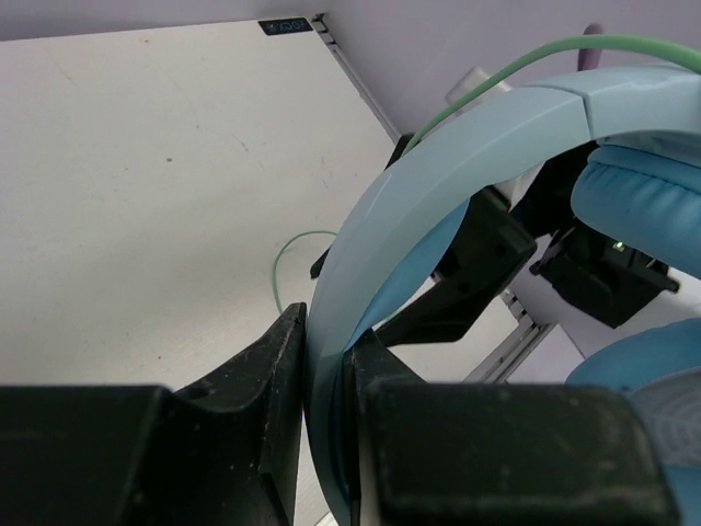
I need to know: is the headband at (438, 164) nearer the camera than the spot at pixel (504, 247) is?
yep
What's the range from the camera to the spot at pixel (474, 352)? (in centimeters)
68.3
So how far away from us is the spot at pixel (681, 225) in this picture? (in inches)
4.1
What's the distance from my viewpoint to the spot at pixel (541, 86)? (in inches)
3.7
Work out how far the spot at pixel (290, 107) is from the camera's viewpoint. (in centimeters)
70.4
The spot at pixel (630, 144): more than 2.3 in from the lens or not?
yep
